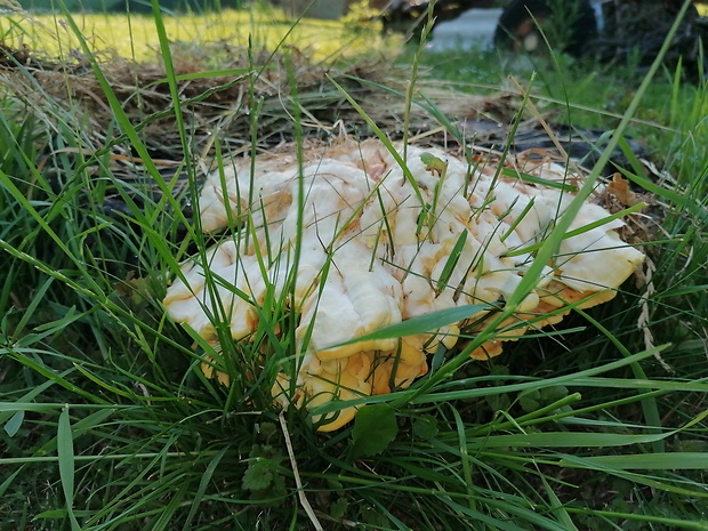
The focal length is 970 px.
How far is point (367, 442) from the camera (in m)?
0.73
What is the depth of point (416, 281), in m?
0.76
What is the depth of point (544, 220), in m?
0.84
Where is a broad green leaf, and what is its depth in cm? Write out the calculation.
Position in the image: (421, 323)
Edges: (328, 347), (488, 306)
Size in the image = sqrt((488 - 328)^2 + (347 - 306)^2) = 165 px
Real size ≈ 10.5 cm
Depth = focal length * real size / size in the image = 970 * 10.5 / 165 = 61.7 cm
